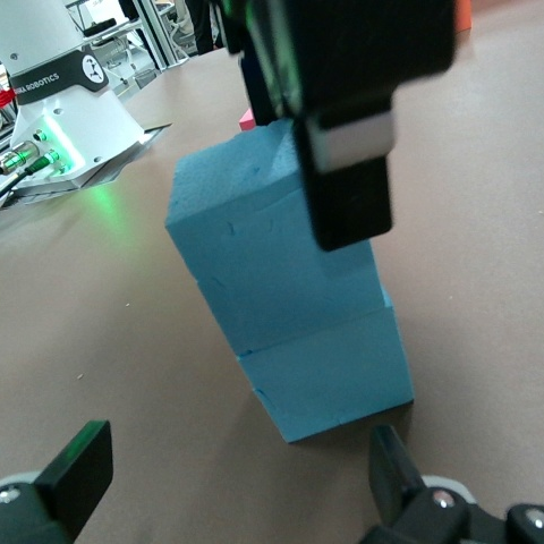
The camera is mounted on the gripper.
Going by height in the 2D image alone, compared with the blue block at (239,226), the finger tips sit lower.
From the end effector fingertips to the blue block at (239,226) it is 3.2 inches.
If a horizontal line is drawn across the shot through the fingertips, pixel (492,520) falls below it.
